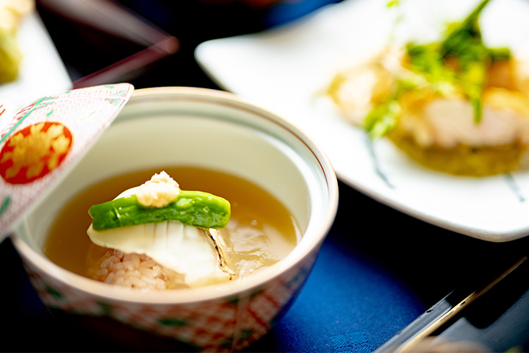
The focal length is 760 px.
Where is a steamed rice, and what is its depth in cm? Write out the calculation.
Location: (136, 272)
Opposite edges: (98, 262), (184, 281)
Apparent span = √((184 − 98)² + (281 − 262)²) = 88 px
True span ≈ 3.2 cm
Depth = focal length × true span ÷ apparent span = 760 × 3.2 ÷ 88 = 27.6 cm
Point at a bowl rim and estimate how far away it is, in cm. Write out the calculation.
Location: (209, 289)
Opposite edges: (66, 284), (328, 161)
Apparent span = √((328 − 66)² + (284 − 161)²) = 289 px
True span ≈ 9.5 cm
Depth = focal length × true span ÷ apparent span = 760 × 9.5 ÷ 289 = 25.0 cm
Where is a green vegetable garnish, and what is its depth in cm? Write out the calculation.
Location: (175, 210)
Opposite edges: (90, 215), (229, 209)
Apparent span = √((229 − 90)² + (215 − 209)²) = 139 px
True span ≈ 5.2 cm
Depth = focal length × true span ÷ apparent span = 760 × 5.2 ÷ 139 = 28.4 cm
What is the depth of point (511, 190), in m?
0.409
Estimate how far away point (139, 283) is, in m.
0.271
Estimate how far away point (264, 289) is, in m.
0.251
